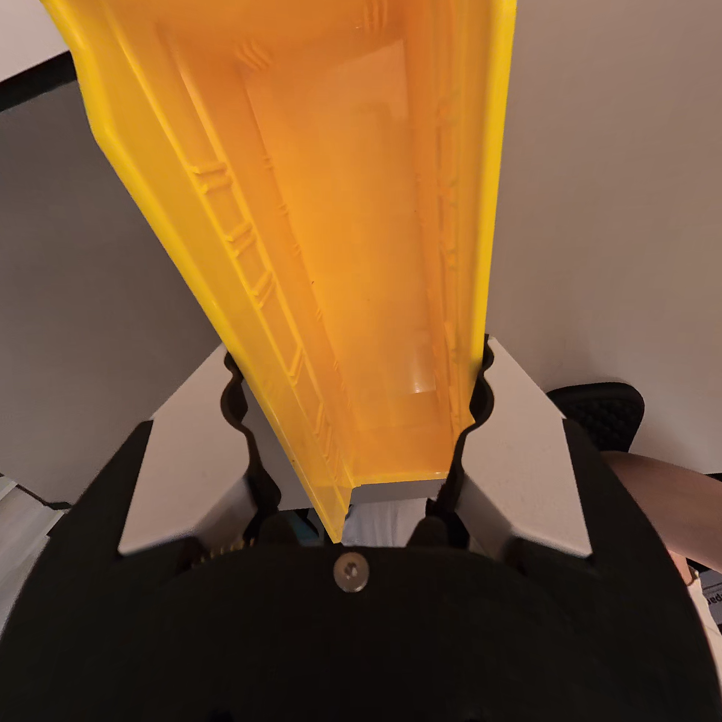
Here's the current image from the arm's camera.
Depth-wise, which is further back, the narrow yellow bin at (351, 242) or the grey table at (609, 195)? the grey table
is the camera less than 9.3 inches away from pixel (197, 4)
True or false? true
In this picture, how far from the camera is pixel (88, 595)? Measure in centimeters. 5.1 centimeters
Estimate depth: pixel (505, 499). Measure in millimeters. 65 millimeters
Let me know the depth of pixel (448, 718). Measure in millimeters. 37 millimeters
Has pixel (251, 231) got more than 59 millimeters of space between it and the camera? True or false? true
